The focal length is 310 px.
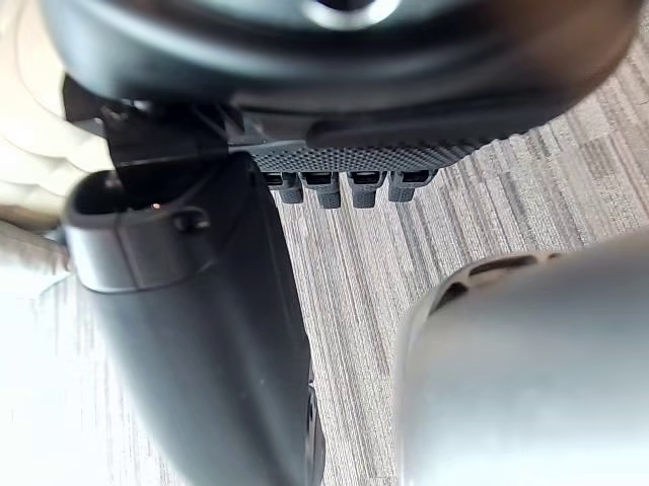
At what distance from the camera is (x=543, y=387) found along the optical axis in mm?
87

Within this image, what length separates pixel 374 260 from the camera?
2.261 feet

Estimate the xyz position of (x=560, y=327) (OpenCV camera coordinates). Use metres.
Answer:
(0.069, 0.024, 0.092)

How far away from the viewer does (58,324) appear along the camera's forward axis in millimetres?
1187

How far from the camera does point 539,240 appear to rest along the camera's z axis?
21.67 inches

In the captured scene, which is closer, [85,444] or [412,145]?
[412,145]

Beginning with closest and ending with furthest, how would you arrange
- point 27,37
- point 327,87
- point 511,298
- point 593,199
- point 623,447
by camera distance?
point 327,87, point 623,447, point 511,298, point 593,199, point 27,37

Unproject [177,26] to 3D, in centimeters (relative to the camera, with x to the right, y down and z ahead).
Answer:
(-2.1, -3.1, 4.2)

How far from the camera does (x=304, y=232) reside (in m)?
0.779

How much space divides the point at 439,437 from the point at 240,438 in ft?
0.257

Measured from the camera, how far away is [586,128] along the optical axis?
0.545 meters

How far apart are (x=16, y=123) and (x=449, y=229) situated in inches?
45.06

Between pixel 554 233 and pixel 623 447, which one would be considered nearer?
pixel 623 447

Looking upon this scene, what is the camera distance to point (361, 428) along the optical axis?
2.124 ft

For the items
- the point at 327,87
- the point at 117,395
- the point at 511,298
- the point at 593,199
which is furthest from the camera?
the point at 117,395

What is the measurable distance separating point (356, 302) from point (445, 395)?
59.1 cm

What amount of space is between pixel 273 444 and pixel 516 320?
8.5 centimetres

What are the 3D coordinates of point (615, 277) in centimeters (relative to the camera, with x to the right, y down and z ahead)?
(8.7, 0.9, 9.4)

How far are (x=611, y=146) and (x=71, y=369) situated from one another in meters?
1.663

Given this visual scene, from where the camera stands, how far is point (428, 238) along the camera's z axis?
64.2cm

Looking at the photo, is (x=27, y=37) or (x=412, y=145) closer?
(x=412, y=145)

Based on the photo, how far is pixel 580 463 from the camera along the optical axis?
76mm

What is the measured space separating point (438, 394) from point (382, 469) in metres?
0.648
